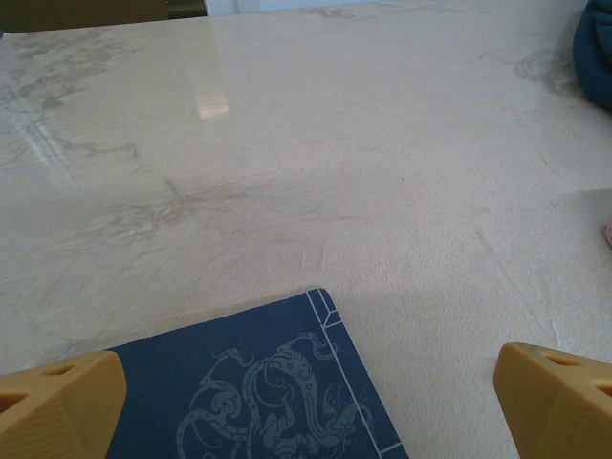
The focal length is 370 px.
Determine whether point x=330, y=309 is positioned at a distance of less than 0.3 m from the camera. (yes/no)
Yes.
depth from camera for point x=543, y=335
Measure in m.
0.158
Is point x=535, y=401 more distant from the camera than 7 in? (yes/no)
No.
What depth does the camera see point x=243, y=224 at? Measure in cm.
20.4
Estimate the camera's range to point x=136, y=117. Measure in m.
0.271
